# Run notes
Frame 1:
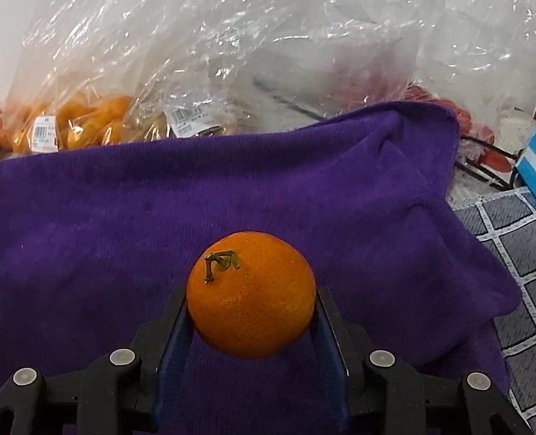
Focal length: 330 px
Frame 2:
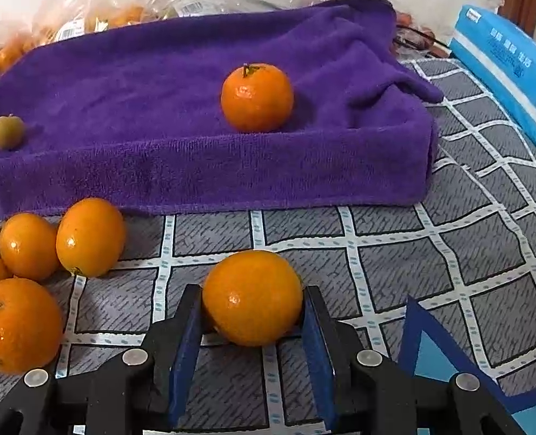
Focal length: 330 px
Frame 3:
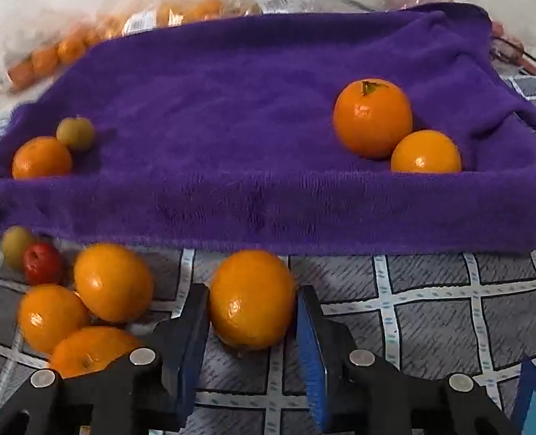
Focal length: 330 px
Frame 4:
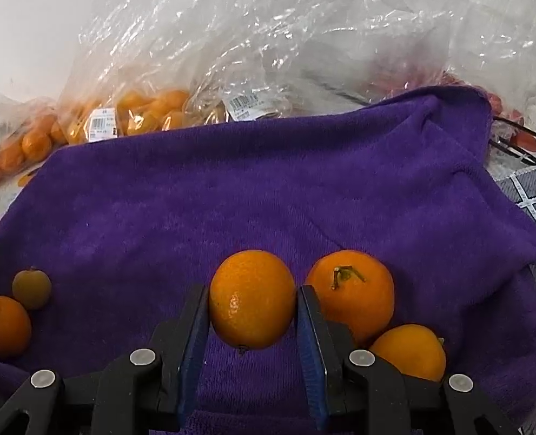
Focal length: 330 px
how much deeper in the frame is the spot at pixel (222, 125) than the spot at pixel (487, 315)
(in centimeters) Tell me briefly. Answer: Just about 12.3 cm.
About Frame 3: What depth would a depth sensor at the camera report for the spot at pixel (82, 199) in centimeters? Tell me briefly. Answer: It's roughly 13.8 cm from the lens.
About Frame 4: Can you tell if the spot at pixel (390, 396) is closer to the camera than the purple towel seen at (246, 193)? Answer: yes
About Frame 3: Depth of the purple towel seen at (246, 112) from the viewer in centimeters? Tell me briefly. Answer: The depth is 20.9 cm.
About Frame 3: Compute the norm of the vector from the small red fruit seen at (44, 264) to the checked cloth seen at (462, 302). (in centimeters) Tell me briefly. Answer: I'd say 18.8 cm.
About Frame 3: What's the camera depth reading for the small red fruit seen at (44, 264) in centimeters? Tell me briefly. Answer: 13.2 cm from the camera.
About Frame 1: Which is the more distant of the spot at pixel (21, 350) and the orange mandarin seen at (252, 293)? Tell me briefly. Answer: the spot at pixel (21, 350)
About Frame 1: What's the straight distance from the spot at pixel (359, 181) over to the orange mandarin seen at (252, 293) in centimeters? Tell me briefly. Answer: Around 12.5 cm.
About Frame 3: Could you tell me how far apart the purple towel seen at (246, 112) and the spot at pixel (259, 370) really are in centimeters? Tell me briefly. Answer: Looks like 15.8 cm.
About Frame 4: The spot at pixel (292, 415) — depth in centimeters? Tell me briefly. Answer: Roughly 12.4 cm from the viewpoint.
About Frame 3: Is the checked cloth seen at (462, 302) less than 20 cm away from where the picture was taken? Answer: yes
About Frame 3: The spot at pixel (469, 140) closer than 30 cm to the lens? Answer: yes
